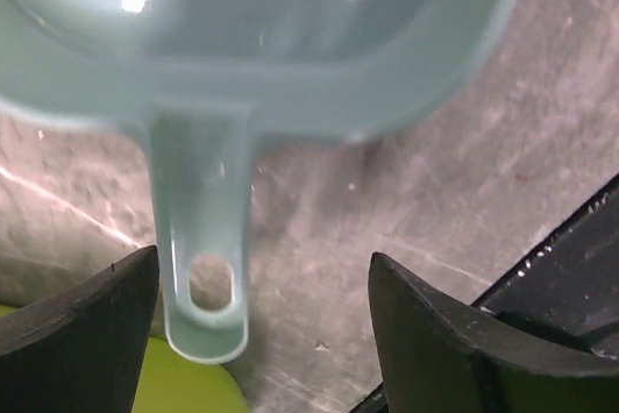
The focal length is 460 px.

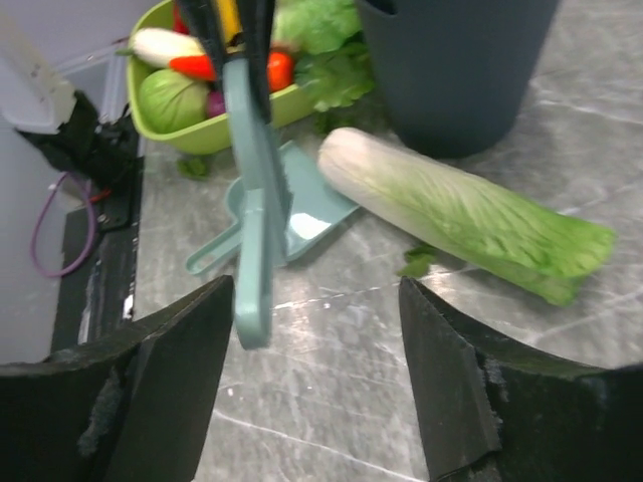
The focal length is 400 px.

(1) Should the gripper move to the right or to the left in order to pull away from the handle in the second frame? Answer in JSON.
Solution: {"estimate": "right"}
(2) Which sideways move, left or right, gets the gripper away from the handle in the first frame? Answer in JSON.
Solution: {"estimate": "right"}
